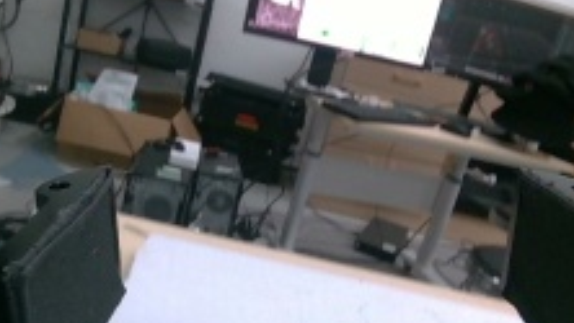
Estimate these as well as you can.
| camera depth of the surface at [223, 171] | 1.79 m |
| camera depth of the surface at [482, 231] | 2.92 m |
| camera depth of the surface at [358, 122] | 1.52 m |
| camera depth of the surface at [311, 143] | 1.95 m |
| camera depth of the surface at [440, 104] | 2.72 m |
| camera depth of the surface at [301, 104] | 2.83 m |
